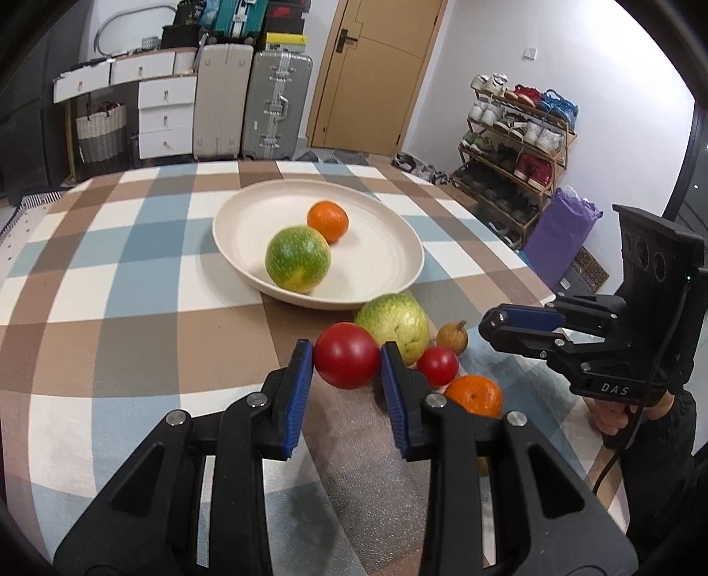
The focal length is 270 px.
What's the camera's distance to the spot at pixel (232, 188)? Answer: 32.1 cm
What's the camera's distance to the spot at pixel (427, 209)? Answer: 41.1 cm
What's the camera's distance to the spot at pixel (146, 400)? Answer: 11.5 cm
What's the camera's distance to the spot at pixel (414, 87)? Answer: 195.7 cm
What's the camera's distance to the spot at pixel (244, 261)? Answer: 21.9 cm
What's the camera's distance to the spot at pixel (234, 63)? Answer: 103.4 cm
